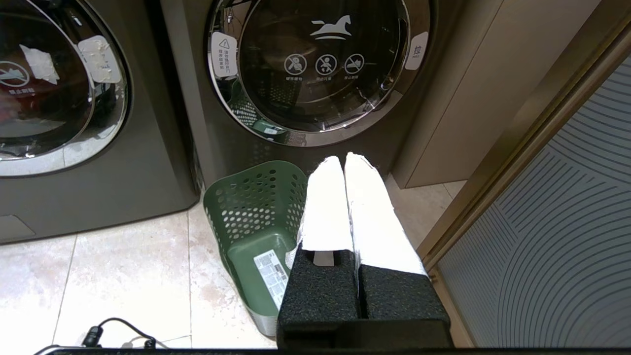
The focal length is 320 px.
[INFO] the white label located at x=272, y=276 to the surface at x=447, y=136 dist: 0.707 m
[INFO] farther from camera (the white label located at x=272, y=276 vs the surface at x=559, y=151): The white label located at x=272, y=276
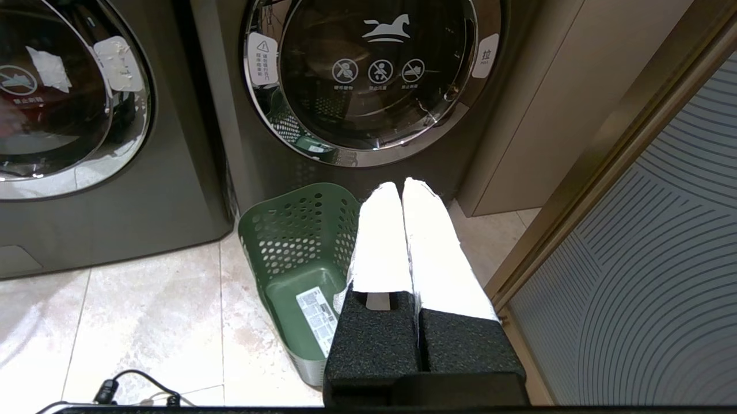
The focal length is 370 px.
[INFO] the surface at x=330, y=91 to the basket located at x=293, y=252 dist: 0.440 m
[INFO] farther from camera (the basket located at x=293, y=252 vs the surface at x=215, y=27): The basket located at x=293, y=252
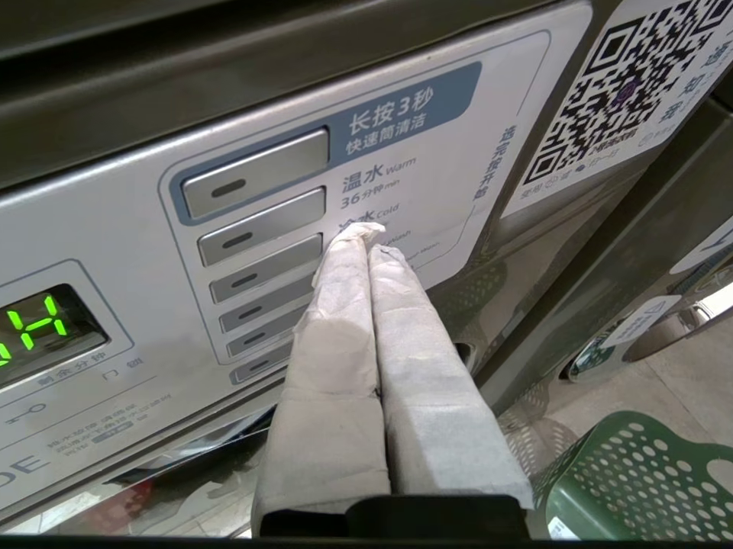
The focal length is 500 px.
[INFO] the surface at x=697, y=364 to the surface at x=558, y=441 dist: 0.405 m
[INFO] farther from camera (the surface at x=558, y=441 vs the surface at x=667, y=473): The surface at x=558, y=441
